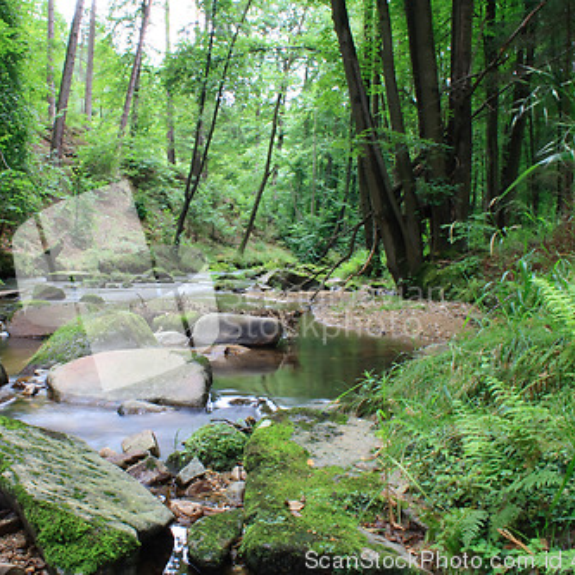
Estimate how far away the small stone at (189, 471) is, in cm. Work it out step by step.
Edge pixels: (178, 484), (202, 462)
Physical span ≈ 19.6 cm
Span in the image = √((202 - 178)² + (484 - 462)²) = 33 px
Focal length ≈ 460 px
Distance = focal length × physical span / span in the image = 460 × 19.6 / 33 = 273.2 cm
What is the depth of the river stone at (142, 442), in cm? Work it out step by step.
Edge pixels: (121, 444), (159, 448)
Physical span ≈ 28.6 cm
Span in the image = √((159 - 121)² + (448 - 444)²) = 38 px
Distance = focal length × physical span / span in the image = 460 × 28.6 / 38 = 346.2 cm
